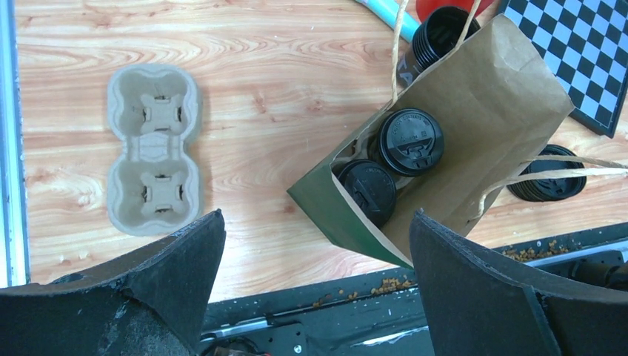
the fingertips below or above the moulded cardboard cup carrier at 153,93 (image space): below
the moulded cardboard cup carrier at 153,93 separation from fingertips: 15 inches
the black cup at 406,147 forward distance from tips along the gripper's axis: 8 inches
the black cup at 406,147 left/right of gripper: right
